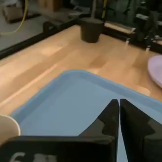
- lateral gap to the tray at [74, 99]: Left by 9 cm
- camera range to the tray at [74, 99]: 40 cm
